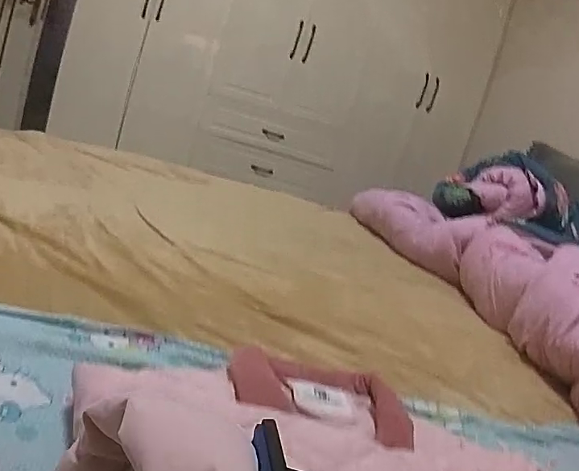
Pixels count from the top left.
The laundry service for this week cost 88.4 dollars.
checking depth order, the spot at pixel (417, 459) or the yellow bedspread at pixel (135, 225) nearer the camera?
the spot at pixel (417, 459)
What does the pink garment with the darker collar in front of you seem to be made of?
It seems to be made of soft fabric.
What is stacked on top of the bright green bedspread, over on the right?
The bedspread is yellow, not green; a bunched pink quilted item lies there.
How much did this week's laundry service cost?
This week's laundry service cost 88.4 dollars.
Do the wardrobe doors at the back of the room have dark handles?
Yes, the wardrobe doors have dark handles.
